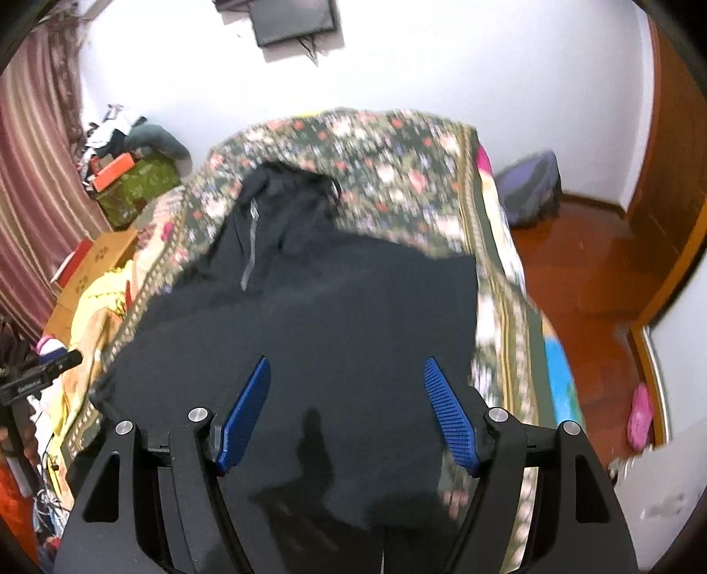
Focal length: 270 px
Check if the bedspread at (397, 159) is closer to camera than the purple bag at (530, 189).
yes
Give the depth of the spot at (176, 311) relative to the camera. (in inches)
approx. 13.5 in
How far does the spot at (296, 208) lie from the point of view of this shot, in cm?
approx. 35.8 cm
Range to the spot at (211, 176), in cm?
approx. 58.8 cm
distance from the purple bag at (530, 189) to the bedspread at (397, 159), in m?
approx. 0.904 m
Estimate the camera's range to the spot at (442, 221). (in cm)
approx. 47.4 cm
